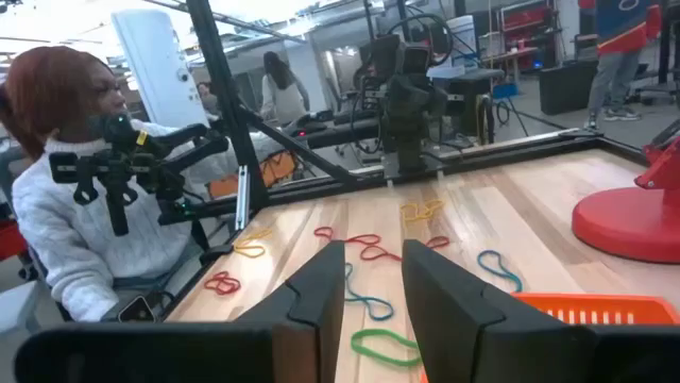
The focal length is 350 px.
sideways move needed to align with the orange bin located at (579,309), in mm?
right 165
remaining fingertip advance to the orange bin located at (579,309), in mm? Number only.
113
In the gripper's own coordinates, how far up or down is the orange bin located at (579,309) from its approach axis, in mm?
down 113
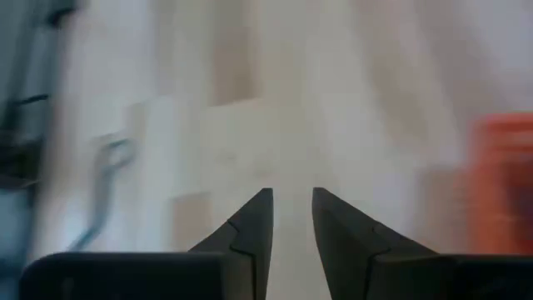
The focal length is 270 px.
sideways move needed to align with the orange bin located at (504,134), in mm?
right 111
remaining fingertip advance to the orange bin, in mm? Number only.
37
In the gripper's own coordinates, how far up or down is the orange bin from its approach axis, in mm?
up 16
